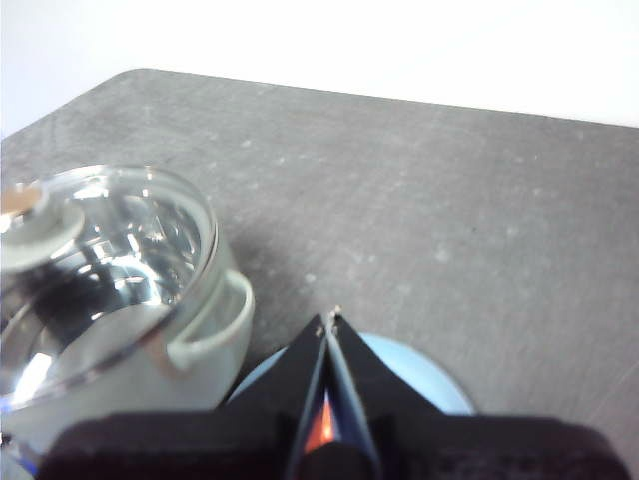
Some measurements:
How far is the point at column 120, row 98 from where the picture was taken?
(a) 184.1cm
(b) 87.1cm
(c) 126.6cm
(d) 59.9cm
(b)

How far is the point at column 427, row 89 from where the picture was taken?
(a) 104.4cm
(b) 74.2cm
(b)

How far is the point at column 425, row 243 from where the picture was taken?
(a) 50.4cm
(b) 76.2cm
(a)

How far is the point at column 596, row 221 from where the picture was taken?
(a) 50.3cm
(b) 74.7cm
(a)

How far is the point at column 326, row 32 from where the picture was taken?
(a) 75.3cm
(b) 37.5cm
(a)

How far is the point at column 595, row 194 from where the picture was taken?
(a) 53.6cm
(b) 20.0cm
(c) 32.7cm
(a)

I'd like to know the distance between the point at column 326, row 32 and the point at column 425, row 243.
(a) 44.3cm
(b) 92.8cm
(a)

From where this photo was taken, how far away is the point at column 298, row 151?
(a) 67.1cm
(b) 31.7cm
(a)

